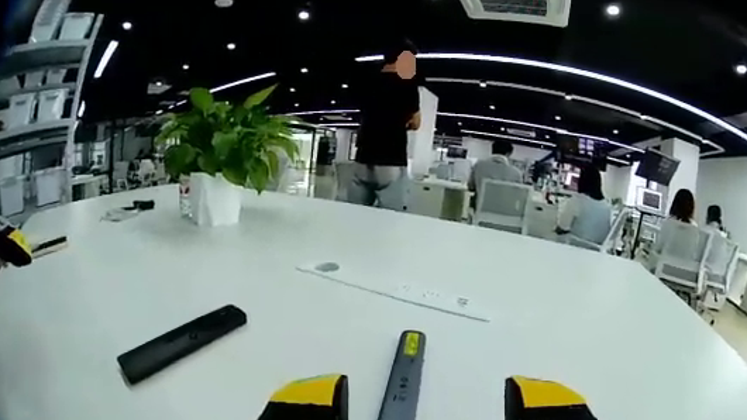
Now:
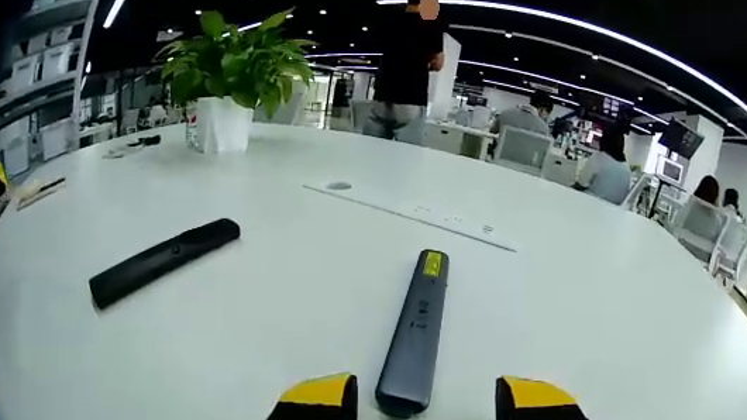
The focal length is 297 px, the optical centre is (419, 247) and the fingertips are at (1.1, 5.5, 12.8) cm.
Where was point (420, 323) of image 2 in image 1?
[401, 396]
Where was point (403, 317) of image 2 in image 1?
[388, 391]
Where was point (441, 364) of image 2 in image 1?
out of view
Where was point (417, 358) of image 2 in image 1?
out of view
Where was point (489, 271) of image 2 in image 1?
[467, 342]
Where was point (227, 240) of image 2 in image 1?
[235, 326]
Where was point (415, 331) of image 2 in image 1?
[397, 403]
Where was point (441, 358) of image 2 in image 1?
out of view
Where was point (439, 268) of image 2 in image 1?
[417, 347]
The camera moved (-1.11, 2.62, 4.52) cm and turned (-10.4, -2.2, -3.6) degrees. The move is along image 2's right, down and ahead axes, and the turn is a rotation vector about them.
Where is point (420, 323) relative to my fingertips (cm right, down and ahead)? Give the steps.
Match in image 1: (401, 396)
Lens distortion: too large to triangulate
Estimated depth ~ 16.3 cm
Right of the camera = (x - centre x) * depth / focal length = (420 - 419) * 16.3 / 297 = 0.1 cm
Down from the camera = (y - centre y) * depth / focal length = (323 - 247) * 16.3 / 297 = 4.2 cm
From the fingertips = (right, down, depth) - fingertips = (0.1, 4.2, 16.3) - (1.1, 5.5, 12.8) = (-1.0, -1.3, 3.5) cm
Would the fingertips close on that exact spot? no
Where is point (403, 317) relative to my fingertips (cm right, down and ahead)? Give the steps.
Match in image 1: (388, 391)
Lens distortion: too large to triangulate
Estimated depth ~ 16.7 cm
Right of the camera ~ -0.9 cm
Down from the camera ~ 4.1 cm
From the fingertips = (right, down, depth) - fingertips = (-0.9, 4.1, 16.7) - (1.1, 5.5, 12.8) = (-2.0, -1.4, 3.9) cm
Would the fingertips close on that exact spot? no
